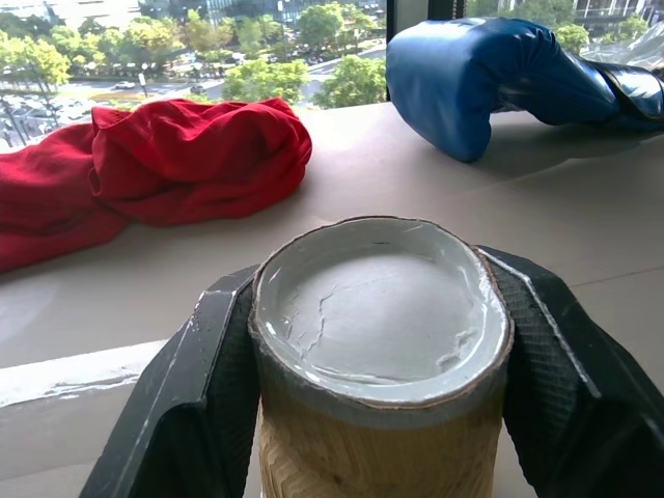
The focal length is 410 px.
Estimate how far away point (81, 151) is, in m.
0.27
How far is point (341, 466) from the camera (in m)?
0.07
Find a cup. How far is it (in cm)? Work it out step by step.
Location: (381, 324)
Opposite edges: (258, 357), (506, 357)
Size in pixels = 506 − 258 = 248 px
Real size ≈ 4.1 cm
Distance from the camera = focal length × real size / size in pixels = 410 × 4.1 / 248 = 6.8 cm
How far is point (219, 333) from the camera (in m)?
0.07
